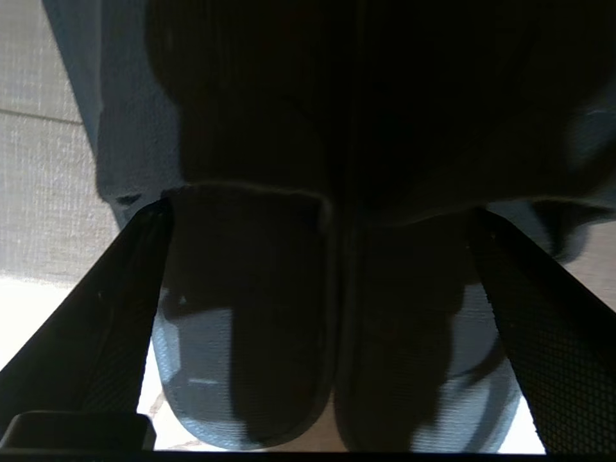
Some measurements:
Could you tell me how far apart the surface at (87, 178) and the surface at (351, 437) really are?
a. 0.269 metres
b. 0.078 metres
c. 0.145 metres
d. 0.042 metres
c
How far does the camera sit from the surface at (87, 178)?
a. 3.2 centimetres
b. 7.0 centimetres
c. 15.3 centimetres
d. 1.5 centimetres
c
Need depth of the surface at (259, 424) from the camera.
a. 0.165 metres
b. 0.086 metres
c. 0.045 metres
a
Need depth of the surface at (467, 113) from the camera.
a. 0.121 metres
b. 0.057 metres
a
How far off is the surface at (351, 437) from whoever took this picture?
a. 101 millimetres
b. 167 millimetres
b
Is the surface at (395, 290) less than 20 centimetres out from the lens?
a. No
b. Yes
b
